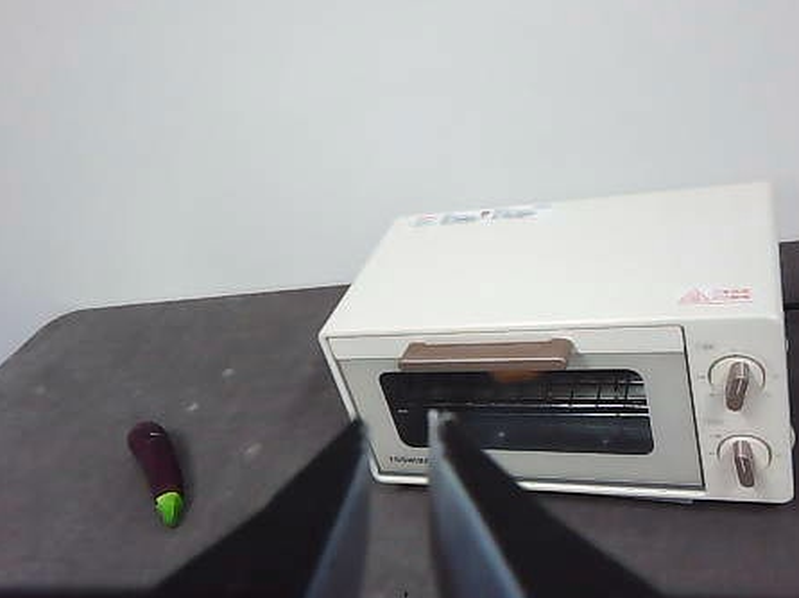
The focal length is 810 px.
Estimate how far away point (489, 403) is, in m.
0.674
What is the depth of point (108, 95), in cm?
109.7
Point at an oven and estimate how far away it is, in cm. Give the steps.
Location: (574, 274)
Edges: (335, 380), (785, 342)
Span in the image = √((785 − 335)² + (380 − 342)²) = 452 px
Physical span ≈ 35.7 cm
Depth = focal length × physical span / span in the image = 810 × 35.7 / 452 = 64.0 cm
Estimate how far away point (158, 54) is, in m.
1.047
